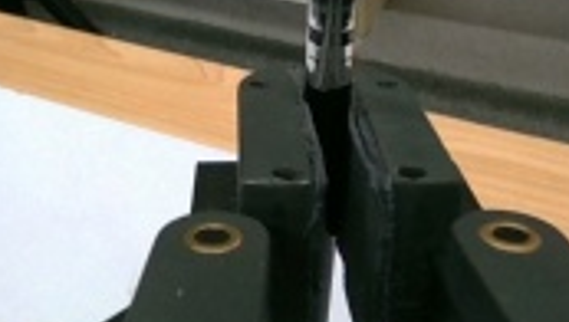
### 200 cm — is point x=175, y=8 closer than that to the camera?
yes

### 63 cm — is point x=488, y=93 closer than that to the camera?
no

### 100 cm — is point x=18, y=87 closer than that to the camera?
yes

